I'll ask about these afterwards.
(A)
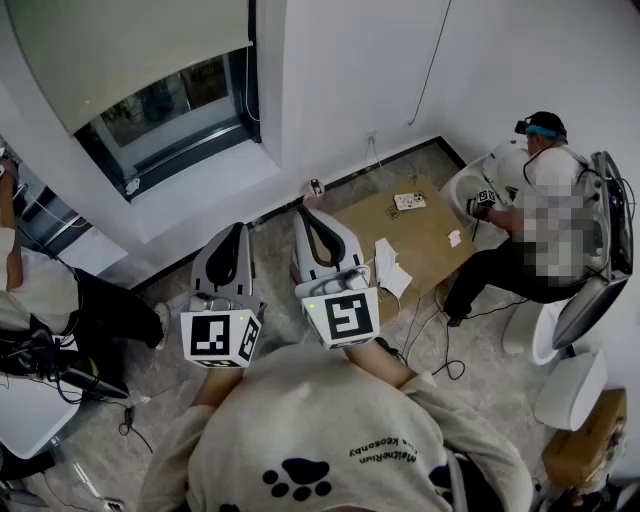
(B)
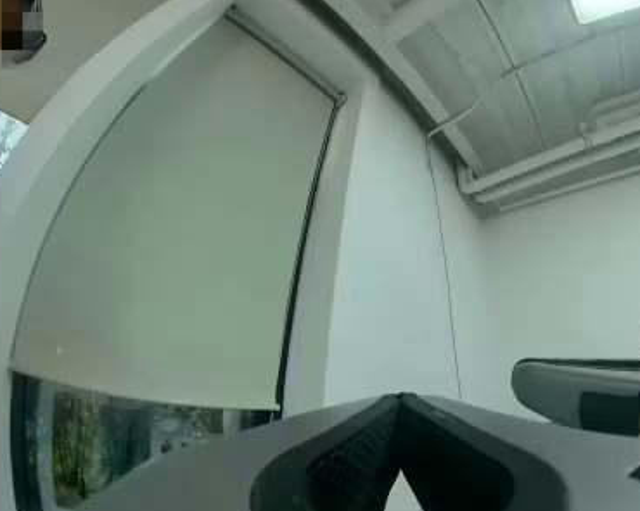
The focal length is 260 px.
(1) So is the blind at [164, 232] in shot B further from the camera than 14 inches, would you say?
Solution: yes
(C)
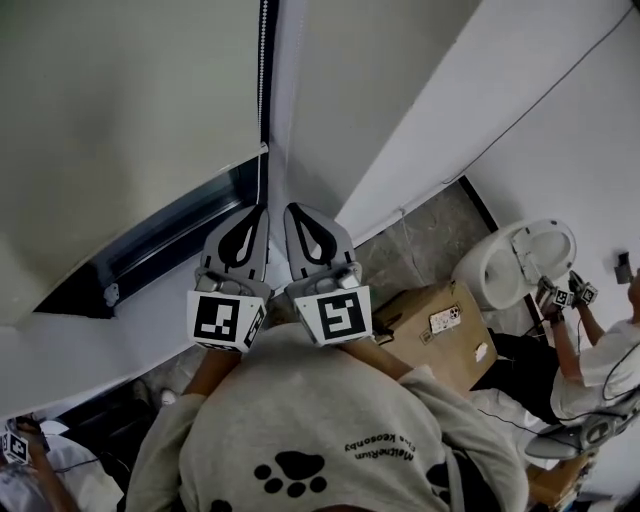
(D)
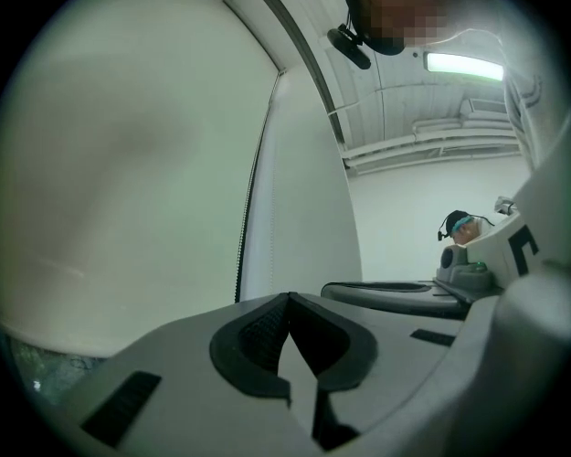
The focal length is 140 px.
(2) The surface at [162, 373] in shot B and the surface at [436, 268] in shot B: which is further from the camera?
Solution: the surface at [436, 268] in shot B
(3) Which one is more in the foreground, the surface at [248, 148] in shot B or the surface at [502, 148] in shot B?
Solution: the surface at [248, 148] in shot B
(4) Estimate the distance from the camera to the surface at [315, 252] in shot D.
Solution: 8.3 inches
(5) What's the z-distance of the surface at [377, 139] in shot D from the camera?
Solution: 57.8 inches
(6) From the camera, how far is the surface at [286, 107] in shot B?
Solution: 42.9 inches
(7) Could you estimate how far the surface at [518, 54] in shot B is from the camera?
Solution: 40.1 inches
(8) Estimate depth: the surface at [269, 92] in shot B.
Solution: 41.2 inches
